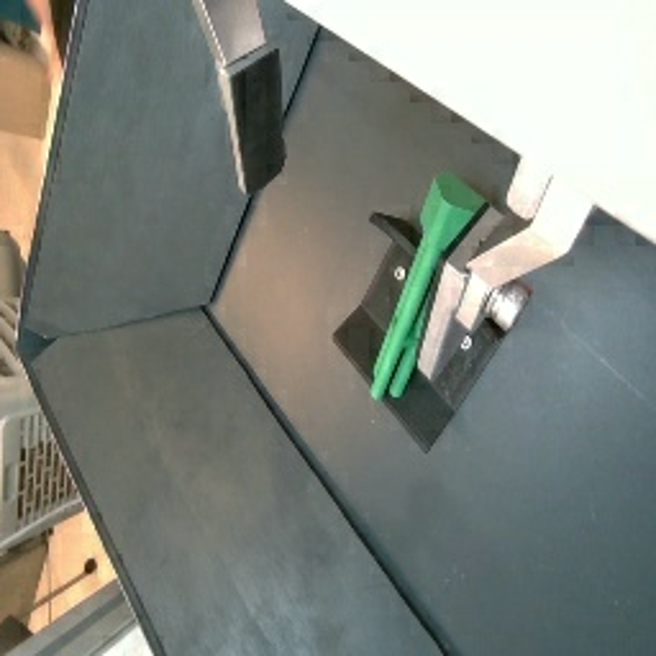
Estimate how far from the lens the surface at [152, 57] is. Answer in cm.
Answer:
It's 40.5 cm away.
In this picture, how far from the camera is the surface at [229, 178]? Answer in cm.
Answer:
Around 45.9 cm.
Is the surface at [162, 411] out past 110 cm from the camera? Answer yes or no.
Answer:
No.
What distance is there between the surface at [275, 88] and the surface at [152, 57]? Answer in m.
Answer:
About 0.333 m, straight-line.
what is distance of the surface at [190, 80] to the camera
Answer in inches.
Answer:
The surface at [190, 80] sits about 16.4 in away.
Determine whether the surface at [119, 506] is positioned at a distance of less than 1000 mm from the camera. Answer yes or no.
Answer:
Yes.
